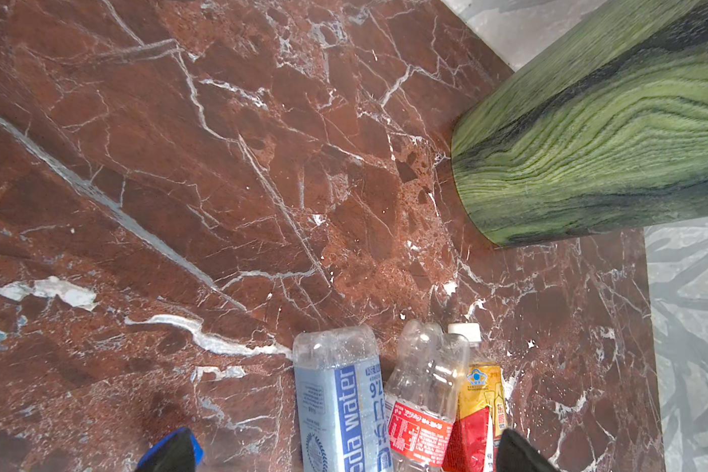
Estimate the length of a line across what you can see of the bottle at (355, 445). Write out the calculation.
Real size ≈ 6.3 cm
Edges: (301, 452), (388, 441)
Size in the image = sqrt((388 - 301)^2 + (452 - 441)^2) = 88 px
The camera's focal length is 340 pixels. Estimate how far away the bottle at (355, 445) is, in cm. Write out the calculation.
Depth = focal length * real size / size in the image = 340 * 6.3 / 88 = 24.3 cm
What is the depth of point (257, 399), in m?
0.253
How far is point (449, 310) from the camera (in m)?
0.374
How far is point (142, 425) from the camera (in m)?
0.214
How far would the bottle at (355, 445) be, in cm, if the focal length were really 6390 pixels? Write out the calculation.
Depth = focal length * real size / size in the image = 6390 * 6.3 / 88 = 457.5 cm
